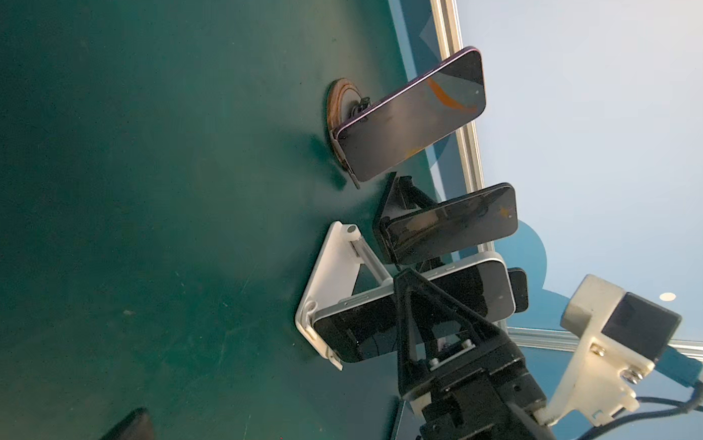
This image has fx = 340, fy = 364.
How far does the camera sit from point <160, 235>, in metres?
0.170 metres

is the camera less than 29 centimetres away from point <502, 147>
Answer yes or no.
No

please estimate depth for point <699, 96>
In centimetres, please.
49.4 centimetres

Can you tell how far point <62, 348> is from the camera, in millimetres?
131 millimetres

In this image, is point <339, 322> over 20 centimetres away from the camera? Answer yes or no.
Yes

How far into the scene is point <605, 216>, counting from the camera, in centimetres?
65.2 centimetres

